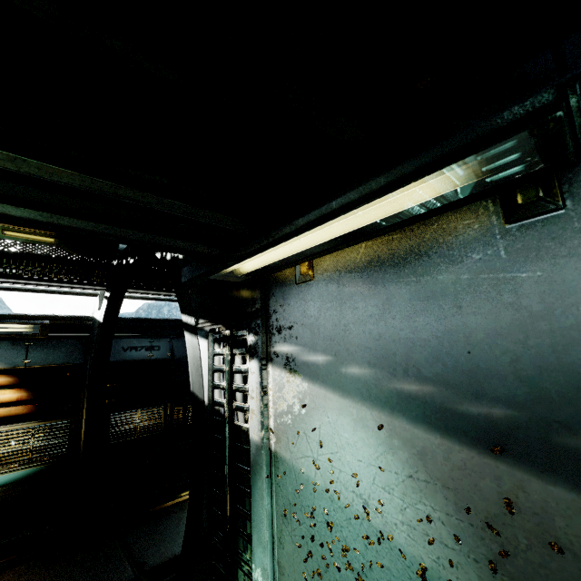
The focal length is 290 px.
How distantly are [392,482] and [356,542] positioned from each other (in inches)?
13.8

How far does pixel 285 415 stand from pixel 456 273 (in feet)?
3.76

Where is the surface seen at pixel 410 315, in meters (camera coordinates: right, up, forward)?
(0.47, -0.10, 1.14)

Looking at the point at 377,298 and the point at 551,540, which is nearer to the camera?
the point at 551,540

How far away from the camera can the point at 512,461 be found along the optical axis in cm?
87

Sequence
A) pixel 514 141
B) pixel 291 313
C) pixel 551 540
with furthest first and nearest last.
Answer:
pixel 291 313
pixel 551 540
pixel 514 141

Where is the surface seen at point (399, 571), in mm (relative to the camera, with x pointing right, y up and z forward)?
(408, -1048, 1084)

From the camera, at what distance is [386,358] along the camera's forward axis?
1205 millimetres

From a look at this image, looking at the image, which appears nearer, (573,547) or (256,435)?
(573,547)

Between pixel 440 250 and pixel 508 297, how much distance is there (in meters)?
0.27

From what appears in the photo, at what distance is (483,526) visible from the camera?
0.91 meters

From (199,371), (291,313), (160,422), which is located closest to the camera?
(291,313)

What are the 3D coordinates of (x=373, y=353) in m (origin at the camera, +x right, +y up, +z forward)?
(0.36, -0.27, 1.25)

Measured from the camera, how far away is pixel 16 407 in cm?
621

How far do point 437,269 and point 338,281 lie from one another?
1.55 feet

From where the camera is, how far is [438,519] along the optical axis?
1.00 metres

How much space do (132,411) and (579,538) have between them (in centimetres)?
879

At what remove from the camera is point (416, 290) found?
114 centimetres

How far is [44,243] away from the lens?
16.1 ft

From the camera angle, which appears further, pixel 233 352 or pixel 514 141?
pixel 233 352

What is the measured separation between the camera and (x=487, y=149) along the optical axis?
2.51 ft

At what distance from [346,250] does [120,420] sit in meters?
8.19

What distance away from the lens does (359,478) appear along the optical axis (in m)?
1.25
